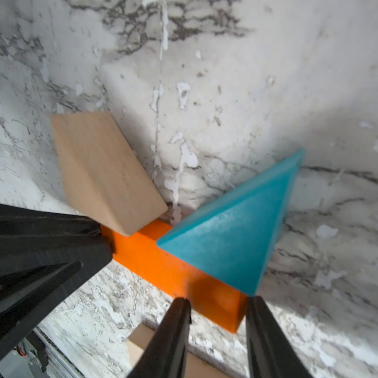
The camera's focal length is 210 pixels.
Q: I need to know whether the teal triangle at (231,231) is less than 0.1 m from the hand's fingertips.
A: yes
